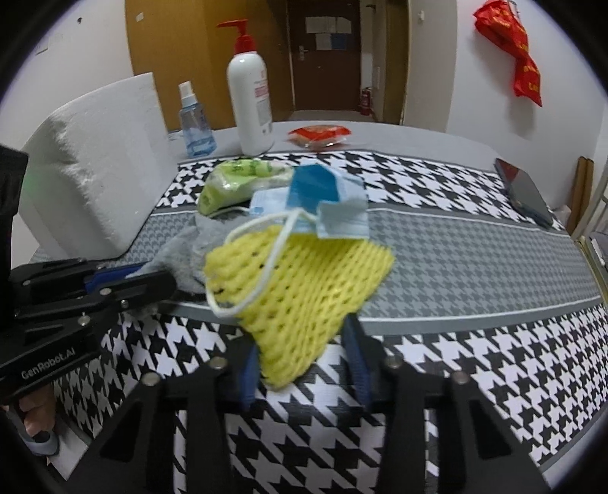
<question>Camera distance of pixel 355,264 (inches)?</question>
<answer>About 5.3 in.</answer>
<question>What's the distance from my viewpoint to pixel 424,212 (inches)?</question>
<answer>About 7.6 in.</answer>
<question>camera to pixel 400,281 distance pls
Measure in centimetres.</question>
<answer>About 14.6 cm.</answer>
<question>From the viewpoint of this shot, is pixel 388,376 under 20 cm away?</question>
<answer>Yes.</answer>
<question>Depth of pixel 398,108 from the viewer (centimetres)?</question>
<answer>About 207.0 cm.</answer>
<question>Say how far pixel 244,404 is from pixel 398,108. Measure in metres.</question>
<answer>About 2.862 m.</answer>
